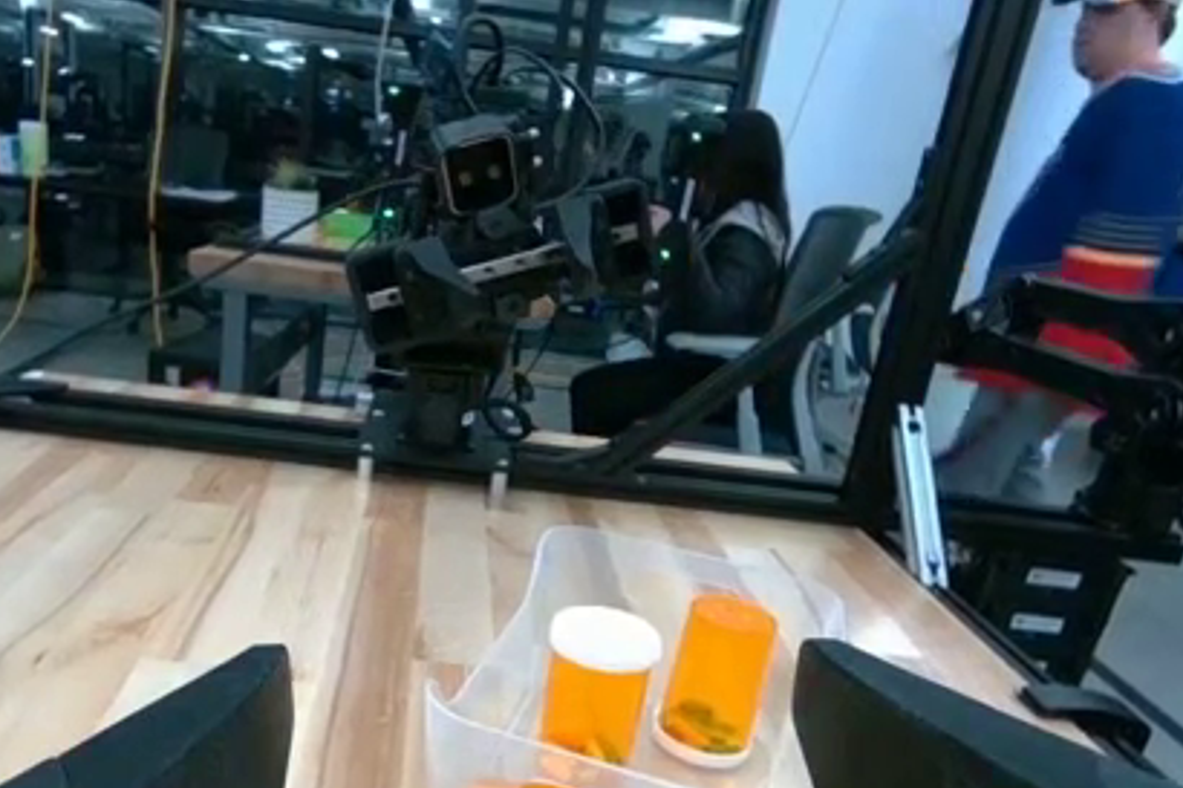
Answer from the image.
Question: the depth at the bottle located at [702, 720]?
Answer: about 428 mm

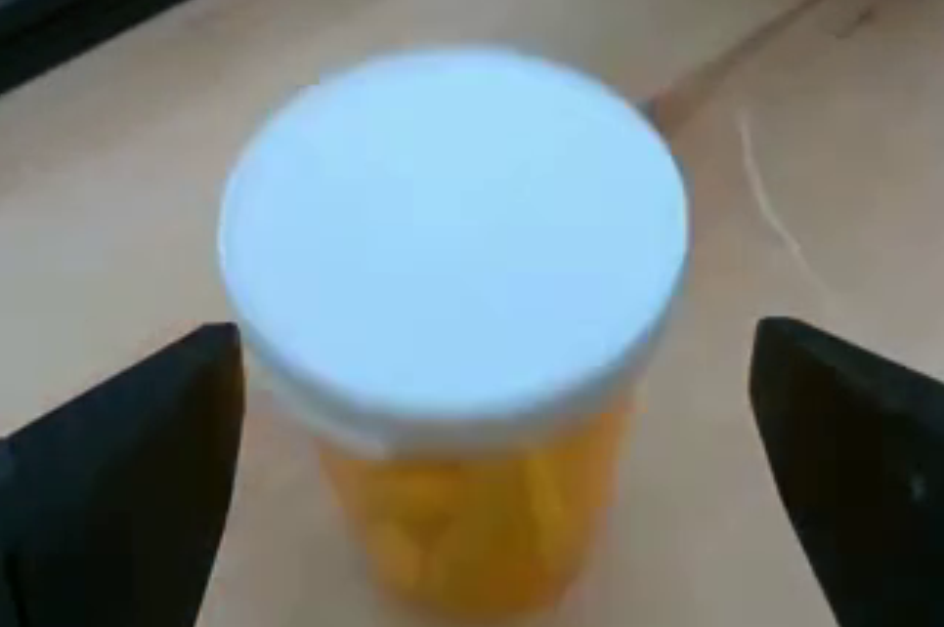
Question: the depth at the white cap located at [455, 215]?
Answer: about 94 mm

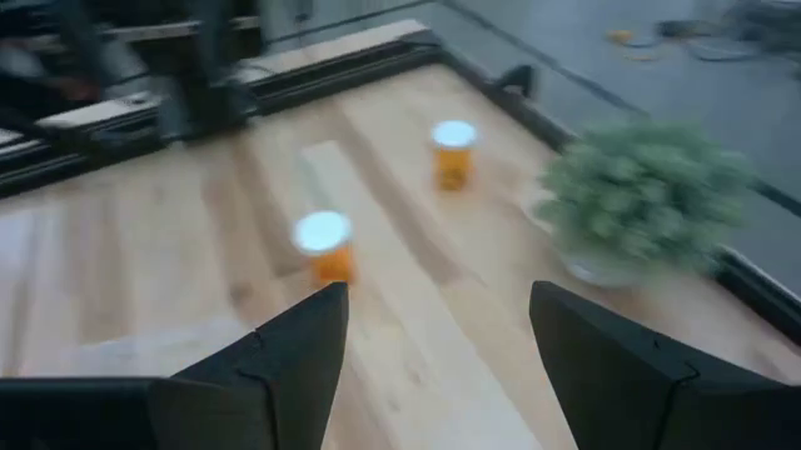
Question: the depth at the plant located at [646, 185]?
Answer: about 275 mm

